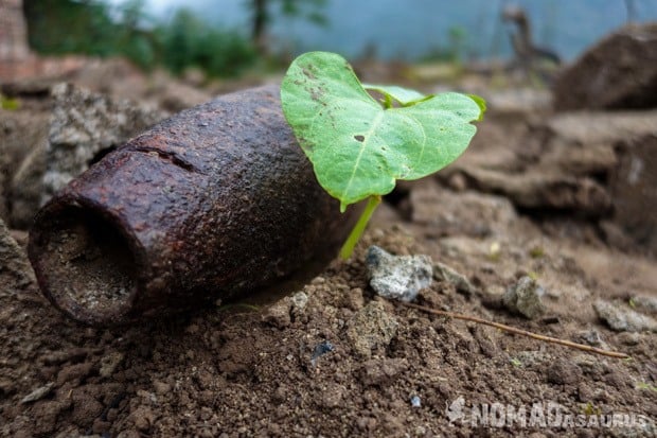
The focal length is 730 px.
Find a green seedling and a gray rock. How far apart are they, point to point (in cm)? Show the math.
Green seedling: pixel (370, 130), depth ≈ 25.8 cm
Gray rock: pixel (73, 144), depth ≈ 33.0 cm
Gap across the image ≈ 13.0 cm
Depth gap = 33.0 − 25.8 = 7.2 cm
Total distance = √(gap across the image² + depth gap²) = √(13.0² + 7.2²) = 14.9 cm
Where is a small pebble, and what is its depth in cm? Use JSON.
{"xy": [397, 274], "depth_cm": 29.0}
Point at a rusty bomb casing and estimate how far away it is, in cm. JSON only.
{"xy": [184, 216], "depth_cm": 24.6}
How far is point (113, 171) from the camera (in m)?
0.248
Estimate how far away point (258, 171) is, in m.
0.270
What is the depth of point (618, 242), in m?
0.417
